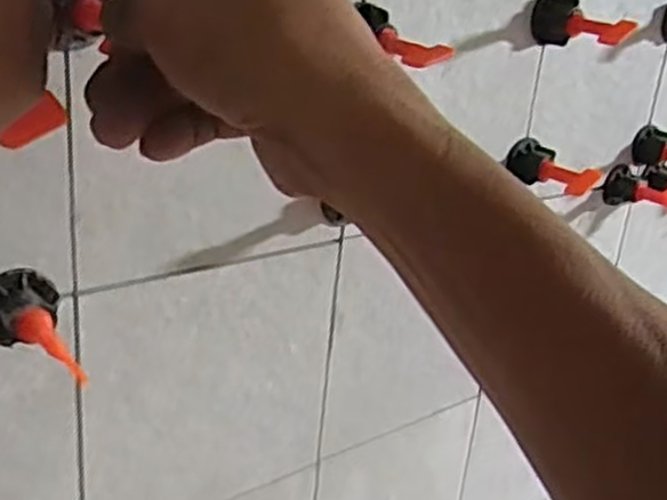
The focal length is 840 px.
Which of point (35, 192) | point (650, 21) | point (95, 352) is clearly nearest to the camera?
point (35, 192)

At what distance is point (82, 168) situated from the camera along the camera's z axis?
363 mm

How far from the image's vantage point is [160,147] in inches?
11.47

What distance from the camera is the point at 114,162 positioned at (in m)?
0.369

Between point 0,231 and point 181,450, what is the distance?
0.528ft

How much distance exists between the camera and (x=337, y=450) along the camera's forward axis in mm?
533

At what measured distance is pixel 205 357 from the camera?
43.8 centimetres

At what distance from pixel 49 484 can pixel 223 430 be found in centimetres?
9.6

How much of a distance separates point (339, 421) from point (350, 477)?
0.167 feet

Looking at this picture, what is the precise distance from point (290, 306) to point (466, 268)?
0.252m

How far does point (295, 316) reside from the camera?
472 mm

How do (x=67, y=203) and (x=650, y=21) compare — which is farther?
(x=650, y=21)

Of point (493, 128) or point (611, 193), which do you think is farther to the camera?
point (611, 193)

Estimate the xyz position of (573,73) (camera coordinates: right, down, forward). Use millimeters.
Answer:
(161, -118, 551)

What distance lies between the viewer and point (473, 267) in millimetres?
222

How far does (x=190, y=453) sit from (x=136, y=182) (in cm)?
16.0

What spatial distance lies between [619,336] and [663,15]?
467 millimetres

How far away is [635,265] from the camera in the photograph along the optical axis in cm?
70.3

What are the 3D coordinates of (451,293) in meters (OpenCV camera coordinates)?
(0.033, 0.012, 0.228)

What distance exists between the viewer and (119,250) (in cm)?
38.5

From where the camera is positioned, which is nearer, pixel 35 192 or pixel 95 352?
pixel 35 192

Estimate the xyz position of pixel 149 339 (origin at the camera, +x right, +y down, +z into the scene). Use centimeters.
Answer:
(-8.7, 4.4, 41.1)

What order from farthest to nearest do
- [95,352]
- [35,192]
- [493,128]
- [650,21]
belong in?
[650,21]
[493,128]
[95,352]
[35,192]
